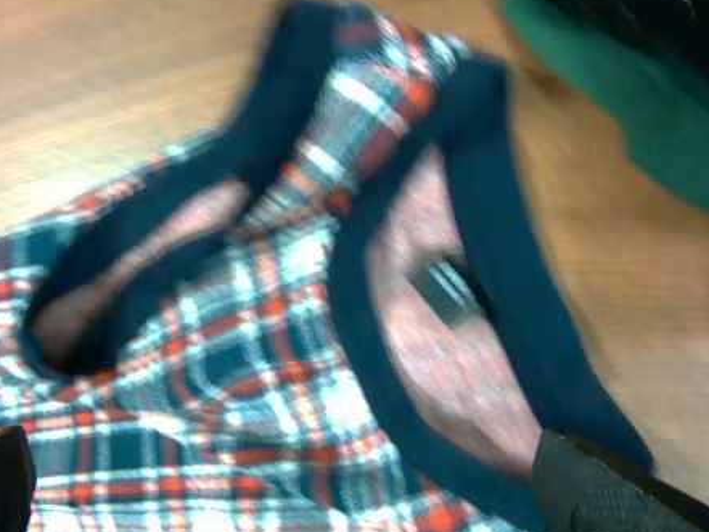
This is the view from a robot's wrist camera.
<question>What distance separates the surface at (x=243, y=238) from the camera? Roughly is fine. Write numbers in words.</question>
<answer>two hundred thirty-three millimetres</answer>
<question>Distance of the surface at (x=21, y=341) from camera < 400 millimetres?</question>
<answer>yes</answer>
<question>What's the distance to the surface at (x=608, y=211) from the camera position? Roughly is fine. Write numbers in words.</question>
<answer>two hundred two millimetres</answer>
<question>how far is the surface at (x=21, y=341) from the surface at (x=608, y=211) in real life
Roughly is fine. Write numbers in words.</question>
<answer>two hundred seventy-seven millimetres</answer>
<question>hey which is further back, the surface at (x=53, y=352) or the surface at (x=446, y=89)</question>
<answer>the surface at (x=53, y=352)</answer>
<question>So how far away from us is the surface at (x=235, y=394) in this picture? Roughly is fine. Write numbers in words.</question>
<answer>two hundred twenty-seven millimetres</answer>
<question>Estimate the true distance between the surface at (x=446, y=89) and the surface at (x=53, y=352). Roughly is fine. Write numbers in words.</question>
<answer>two hundred twenty-six millimetres</answer>
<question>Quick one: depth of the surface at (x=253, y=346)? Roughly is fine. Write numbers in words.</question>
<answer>two hundred twenty-five millimetres</answer>
